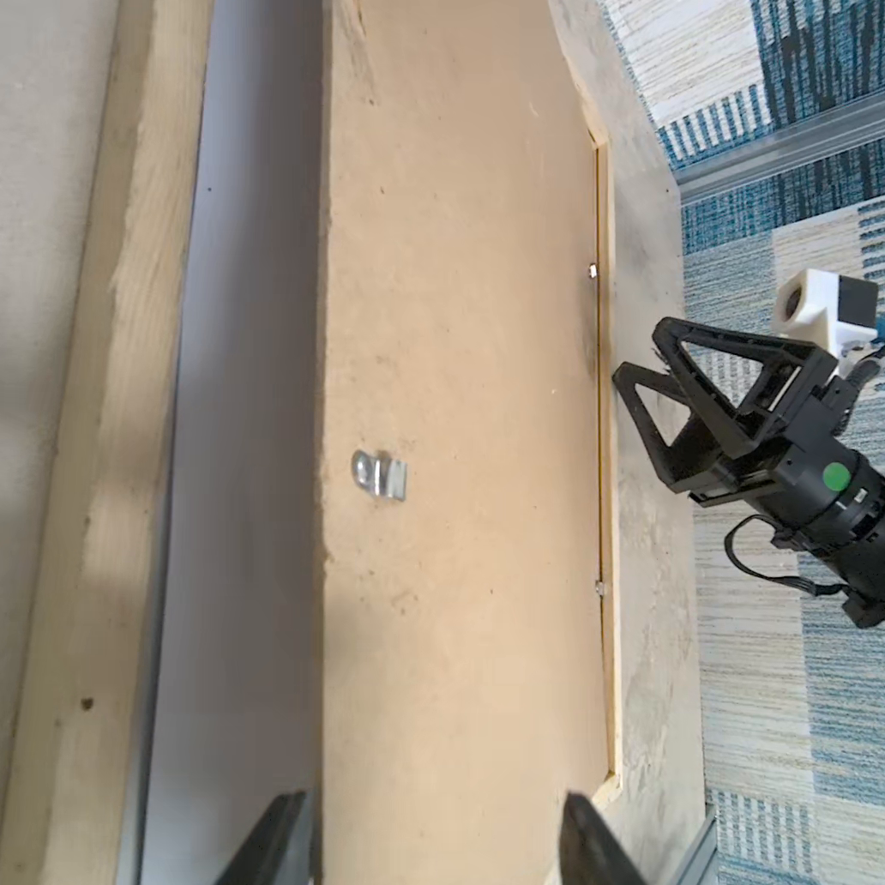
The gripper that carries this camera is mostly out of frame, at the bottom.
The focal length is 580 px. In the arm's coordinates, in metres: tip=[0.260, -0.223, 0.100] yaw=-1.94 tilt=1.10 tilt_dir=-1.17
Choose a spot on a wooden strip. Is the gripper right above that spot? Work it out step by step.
Wooden strip: at (67, 780)
Going straight down, the gripper lands at: (154, 764)
Gap right in the picture ≈ -0.021 m
Gap up in the picture ≈ 0.001 m
Picture right, in the arm's axes = (cos(yaw), sin(yaw)) = (cos(-1.94), sin(-1.94)) = (-0.361, -0.933)
Picture up, in the arm's axes = (-sin(yaw), cos(yaw)) = (0.933, -0.361)
Move = gap right · picture right + gap up · picture up = -0.021 · (-0.361, -0.933) + 0.001 · (0.933, -0.361) = (0.009, 0.019) m
Goal = tip + move = (0.260, -0.223) + (0.009, 0.019) = (0.269, -0.204) m
Length of the move = √(0.009² + 0.019²) = 0.021 m
Lined up (within 0.02 m)? 0.021 ≥ 0.02, so no
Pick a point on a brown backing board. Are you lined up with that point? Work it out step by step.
Brown backing board: at (467, 701)
Going straight down, the gripper lands at: (154, 764)
Gap right in the picture ≈ 0.084 m
Gap up in the picture ≈ 0.008 m
Picture right, in the arm's axes = (cos(yaw), sin(yaw)) = (cos(-1.94), sin(-1.94)) = (-0.361, -0.933)
Picture up, in the arm's axes = (-sin(yaw), cos(yaw)) = (0.933, -0.361)
Move = gap right · picture right + gap up · picture up = 0.084 · (-0.361, -0.933) + 0.008 · (0.933, -0.361) = (-0.023, -0.081) m
Goal = tip + move = (0.260, -0.223) + (-0.023, -0.081) = (0.237, -0.304) m
Length of the move = √((-0.023)² + (-0.081)²) = 0.084 m
Lined up (within 0.02 m)? 0.084 ≥ 0.02, so no
